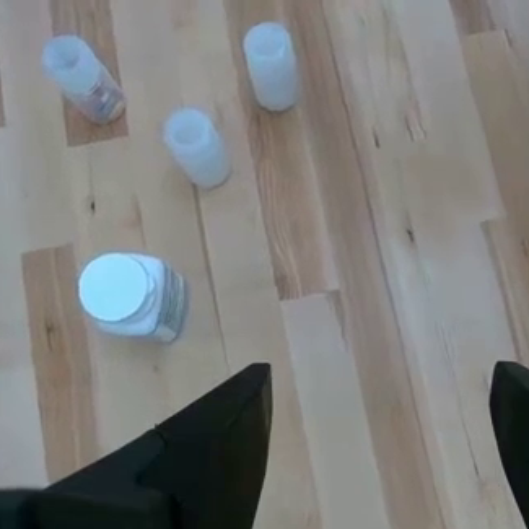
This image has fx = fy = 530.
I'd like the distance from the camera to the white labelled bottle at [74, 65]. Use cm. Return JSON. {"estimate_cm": 33.8}
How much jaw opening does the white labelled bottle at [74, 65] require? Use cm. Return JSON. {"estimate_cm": 3.2}
